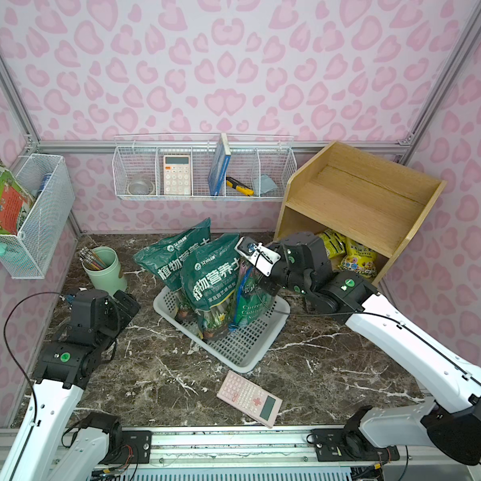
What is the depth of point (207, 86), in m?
0.859
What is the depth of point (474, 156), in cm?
76.9
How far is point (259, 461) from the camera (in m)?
0.732
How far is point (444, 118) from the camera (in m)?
0.861
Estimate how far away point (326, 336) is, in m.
0.940
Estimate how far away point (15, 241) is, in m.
0.706
